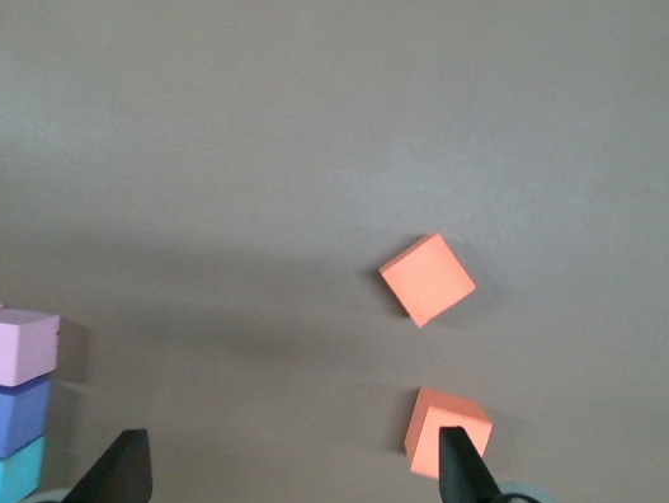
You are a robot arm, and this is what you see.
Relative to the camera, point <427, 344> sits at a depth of 498 mm.
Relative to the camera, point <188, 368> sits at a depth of 512 mm.
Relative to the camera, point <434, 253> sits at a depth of 437 mm.
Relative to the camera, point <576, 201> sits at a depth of 485 mm.
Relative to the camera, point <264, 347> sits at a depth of 507 mm.
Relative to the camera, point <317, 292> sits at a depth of 501 mm.
